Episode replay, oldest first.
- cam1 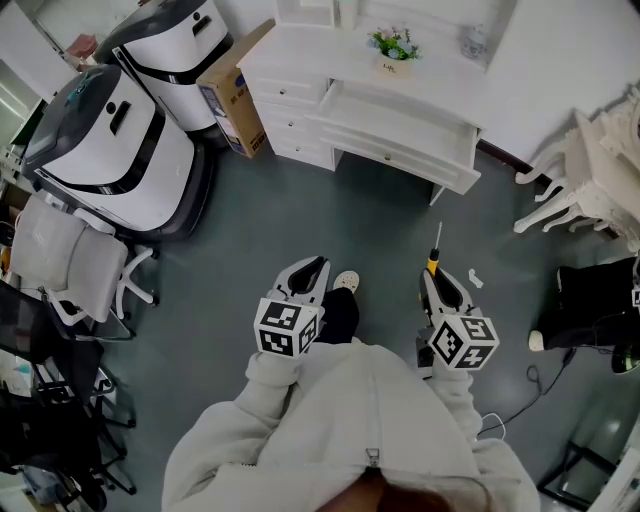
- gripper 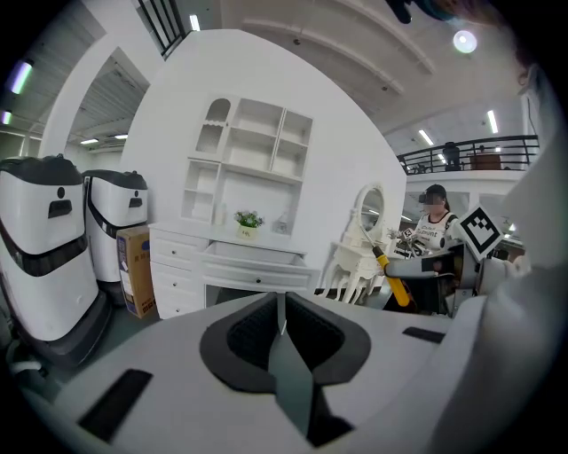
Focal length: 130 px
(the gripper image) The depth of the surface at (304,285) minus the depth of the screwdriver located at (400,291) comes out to 18 inches.
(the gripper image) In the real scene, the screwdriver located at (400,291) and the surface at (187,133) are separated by 69 inches, point to point.
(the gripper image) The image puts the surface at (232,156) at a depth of 46 inches.
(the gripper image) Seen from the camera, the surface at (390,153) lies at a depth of 62 inches.
